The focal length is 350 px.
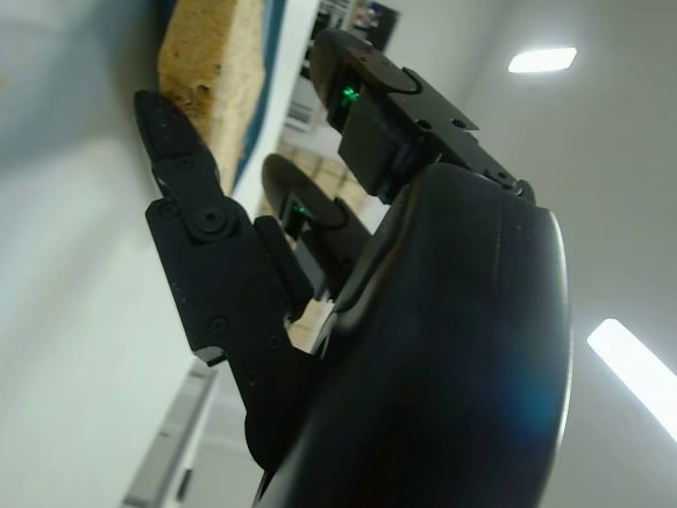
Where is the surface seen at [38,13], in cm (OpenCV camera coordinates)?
(-7.0, -5.6, 7.5)

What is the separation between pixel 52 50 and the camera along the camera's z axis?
0.083 metres

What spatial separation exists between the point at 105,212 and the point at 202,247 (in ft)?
0.290

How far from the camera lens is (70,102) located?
0.096m

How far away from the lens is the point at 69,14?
0.084 metres

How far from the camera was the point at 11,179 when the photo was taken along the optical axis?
85 millimetres

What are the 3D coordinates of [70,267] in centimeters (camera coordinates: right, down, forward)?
(-10.0, 0.5, 12.6)

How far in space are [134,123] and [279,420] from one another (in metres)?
0.125

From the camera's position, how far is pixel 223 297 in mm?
73

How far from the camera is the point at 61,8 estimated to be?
8.0 cm

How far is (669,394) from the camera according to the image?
5.180ft

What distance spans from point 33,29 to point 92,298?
0.364ft

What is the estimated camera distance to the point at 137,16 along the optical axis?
111mm

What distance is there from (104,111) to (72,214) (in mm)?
37

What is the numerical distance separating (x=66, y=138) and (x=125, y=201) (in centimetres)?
5.1

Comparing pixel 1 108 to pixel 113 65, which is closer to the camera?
pixel 1 108

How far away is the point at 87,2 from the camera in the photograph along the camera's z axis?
0.288 feet

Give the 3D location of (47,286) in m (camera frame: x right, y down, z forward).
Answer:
(-0.101, 0.011, 0.116)

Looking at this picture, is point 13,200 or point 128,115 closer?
point 13,200
